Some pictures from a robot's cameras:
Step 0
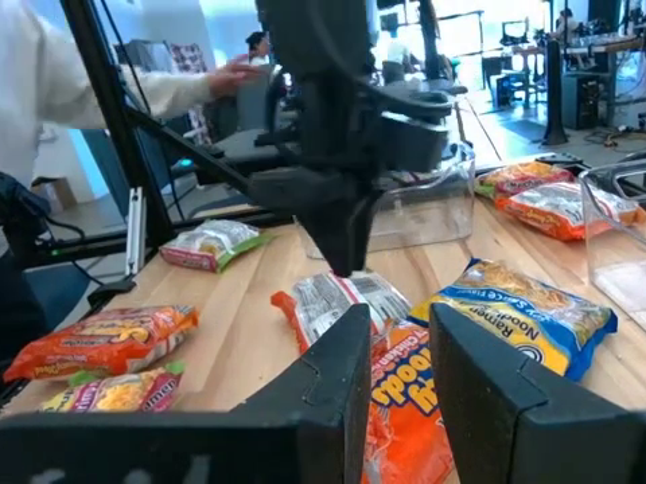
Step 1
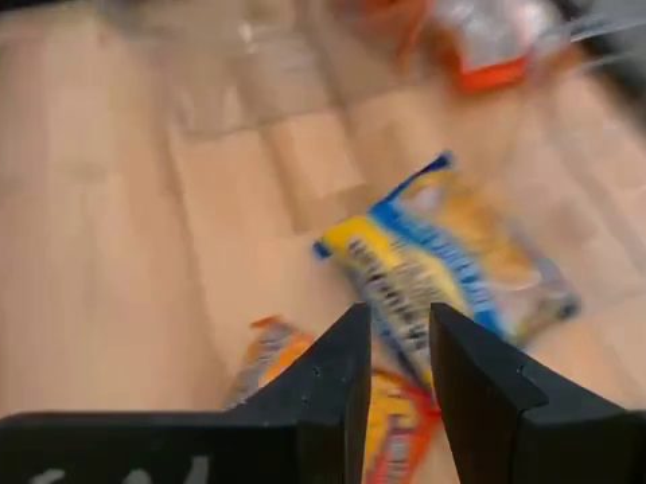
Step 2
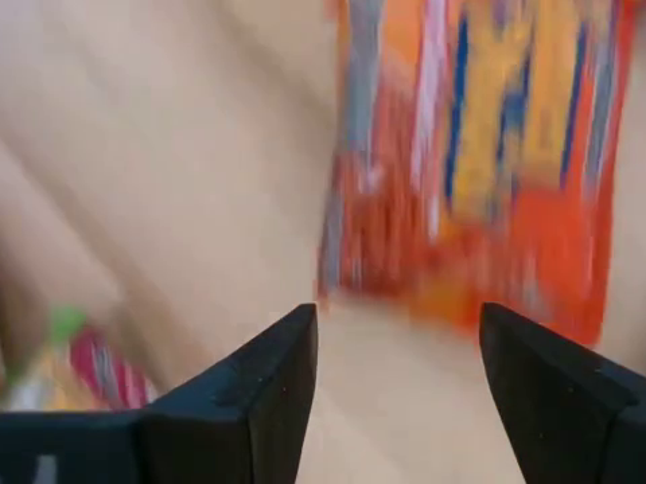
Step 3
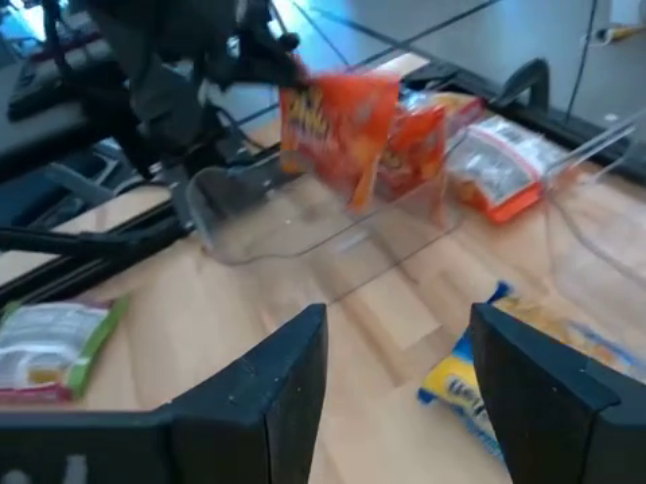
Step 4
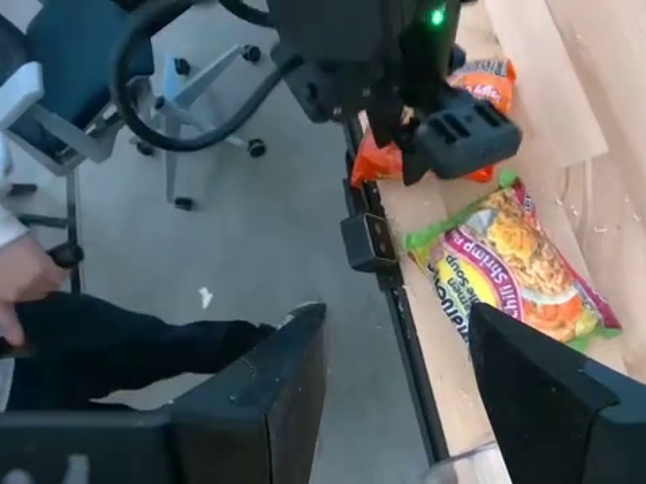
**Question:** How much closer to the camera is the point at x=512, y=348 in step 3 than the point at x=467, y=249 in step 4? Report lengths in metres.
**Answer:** 0.260 meters

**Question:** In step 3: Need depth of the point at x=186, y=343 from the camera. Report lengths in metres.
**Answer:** 0.457 meters

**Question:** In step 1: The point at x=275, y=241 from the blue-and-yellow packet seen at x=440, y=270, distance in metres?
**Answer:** 0.122 meters

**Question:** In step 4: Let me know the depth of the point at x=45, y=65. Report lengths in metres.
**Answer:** 1.427 meters

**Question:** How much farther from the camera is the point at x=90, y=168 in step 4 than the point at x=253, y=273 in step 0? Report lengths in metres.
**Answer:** 1.630 meters

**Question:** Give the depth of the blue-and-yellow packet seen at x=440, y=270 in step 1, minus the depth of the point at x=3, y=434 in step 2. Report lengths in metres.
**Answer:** 0.223 meters

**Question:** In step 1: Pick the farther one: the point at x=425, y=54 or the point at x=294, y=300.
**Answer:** the point at x=425, y=54

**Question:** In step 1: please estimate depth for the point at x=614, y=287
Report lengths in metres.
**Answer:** 0.286 meters

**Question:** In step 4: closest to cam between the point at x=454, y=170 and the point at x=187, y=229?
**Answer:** the point at x=454, y=170

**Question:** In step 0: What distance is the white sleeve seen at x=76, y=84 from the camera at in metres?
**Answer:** 0.746 meters

